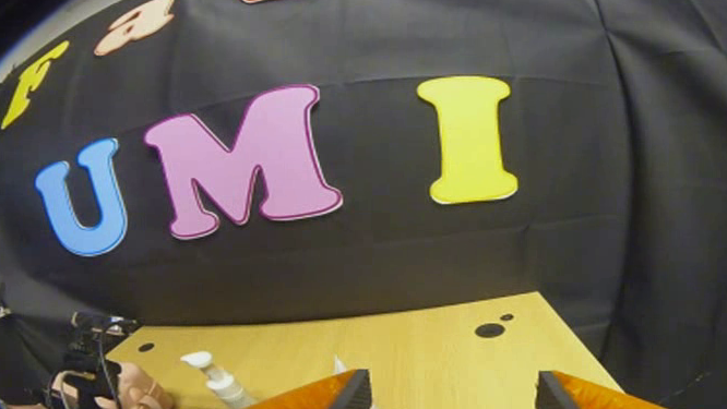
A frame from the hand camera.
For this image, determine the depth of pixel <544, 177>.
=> 56.2 centimetres
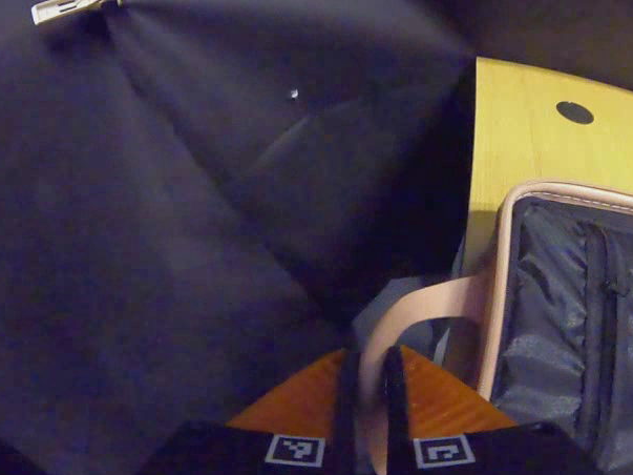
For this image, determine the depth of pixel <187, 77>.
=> 28.9 centimetres
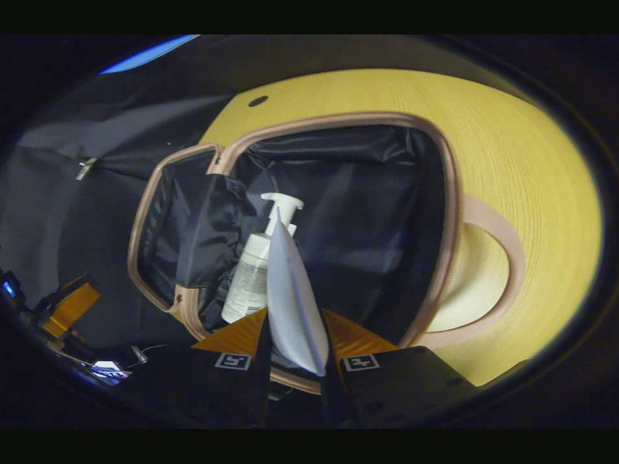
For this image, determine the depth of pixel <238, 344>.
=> 8.3 centimetres
